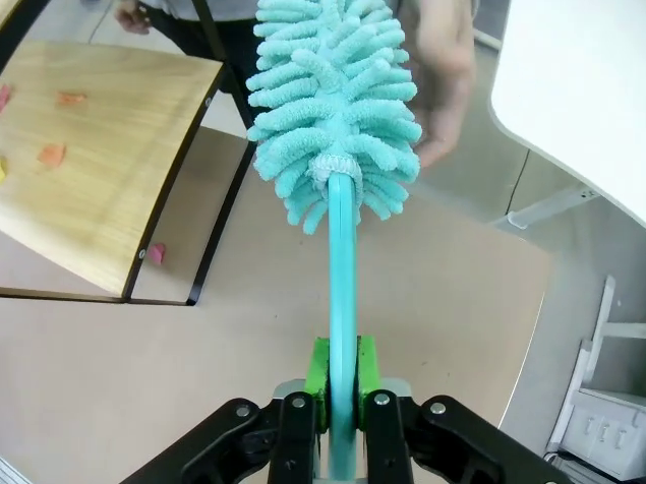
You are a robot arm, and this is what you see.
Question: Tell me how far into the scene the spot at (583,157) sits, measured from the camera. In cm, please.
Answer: Roughly 44.8 cm.

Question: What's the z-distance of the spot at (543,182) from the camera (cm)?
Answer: Roughly 137.0 cm.

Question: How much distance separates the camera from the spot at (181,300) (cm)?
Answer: Roughly 39.6 cm.

